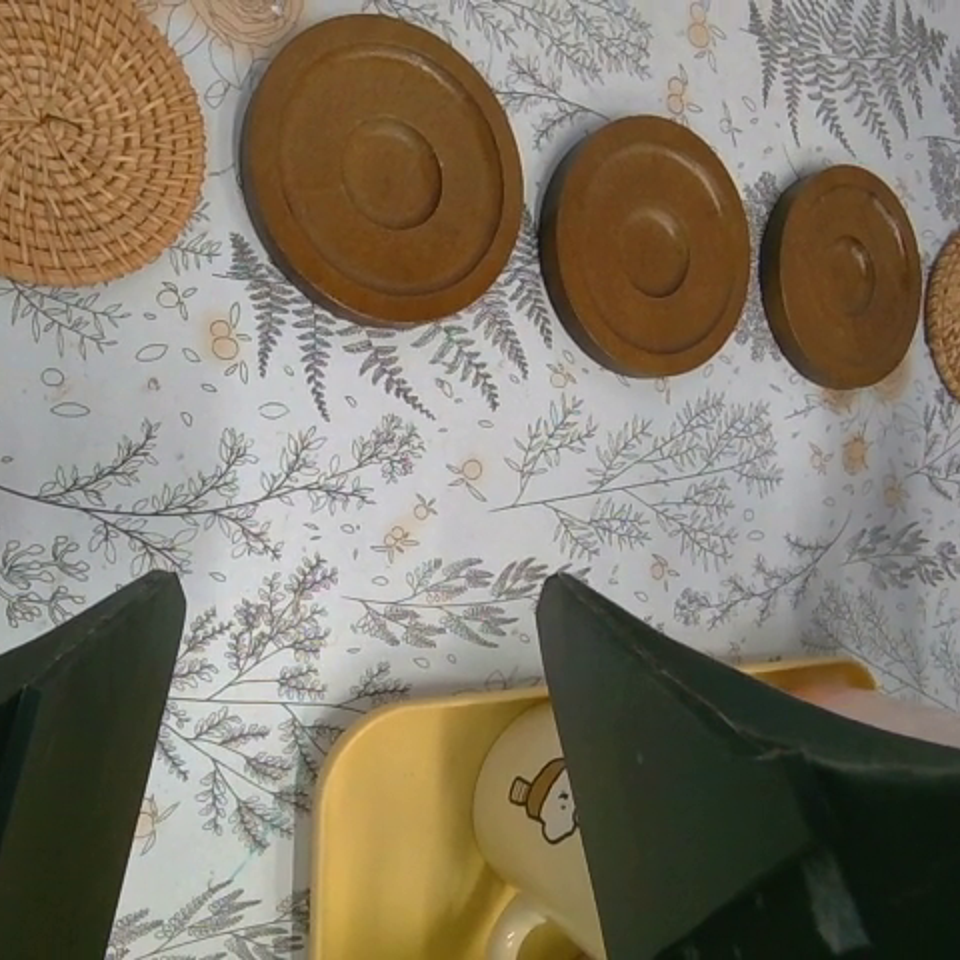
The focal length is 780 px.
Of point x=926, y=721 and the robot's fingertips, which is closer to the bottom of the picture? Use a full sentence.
Point x=926, y=721 is closer to the bottom edge than the robot's fingertips.
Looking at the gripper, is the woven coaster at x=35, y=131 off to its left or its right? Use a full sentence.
Horizontally, the woven coaster at x=35, y=131 is offset from the gripper to the left.
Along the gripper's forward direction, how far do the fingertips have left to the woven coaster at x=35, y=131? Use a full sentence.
Projected onto the approach axis, the distance from the fingertips to the woven coaster at x=35, y=131 comes to 5.9 in.
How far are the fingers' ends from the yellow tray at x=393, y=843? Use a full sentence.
The Euclidean distance from the gripper fingertips to the yellow tray at x=393, y=843 is 7.2 in.
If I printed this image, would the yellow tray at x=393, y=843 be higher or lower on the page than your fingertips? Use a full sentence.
The yellow tray at x=393, y=843 is lower in the image.
